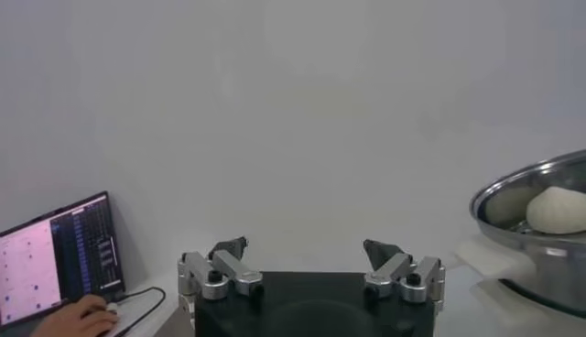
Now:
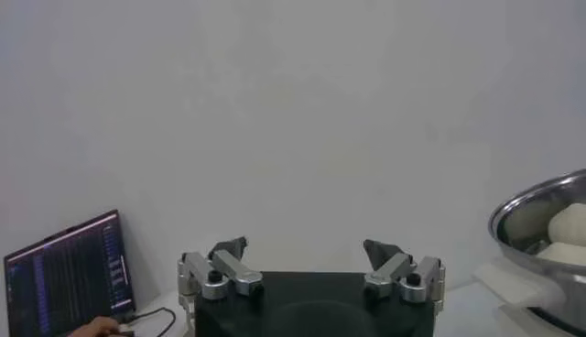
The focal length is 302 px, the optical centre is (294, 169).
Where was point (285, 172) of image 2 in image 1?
[276, 156]
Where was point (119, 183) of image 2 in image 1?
[109, 164]
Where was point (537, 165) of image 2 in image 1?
[520, 153]
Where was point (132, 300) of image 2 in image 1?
[121, 281]
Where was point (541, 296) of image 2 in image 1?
[513, 268]
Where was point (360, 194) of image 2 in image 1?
[349, 179]
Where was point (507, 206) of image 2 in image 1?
[489, 189]
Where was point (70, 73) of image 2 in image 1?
[59, 51]
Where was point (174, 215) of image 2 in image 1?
[164, 197]
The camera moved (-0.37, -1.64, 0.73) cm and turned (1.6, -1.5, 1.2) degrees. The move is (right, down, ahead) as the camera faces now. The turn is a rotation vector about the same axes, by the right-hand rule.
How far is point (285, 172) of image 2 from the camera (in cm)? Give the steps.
In image 1: (276, 156)
Lens distortion: small
Without the rotation = (276, 156) rotated by (-1.6, 1.5, -1.2) degrees = (284, 165)
Shift in y = 165 - 172 = -7 px, too small to triangulate
Depth ≈ 69.3 cm
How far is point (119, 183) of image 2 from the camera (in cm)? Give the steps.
In image 1: (109, 164)
Lens distortion: small
Without the rotation = (109, 164) rotated by (-1.6, 1.5, -1.2) degrees = (120, 176)
Shift in y = 176 - 183 = -7 px, too small to triangulate
Depth ≈ 76.3 cm
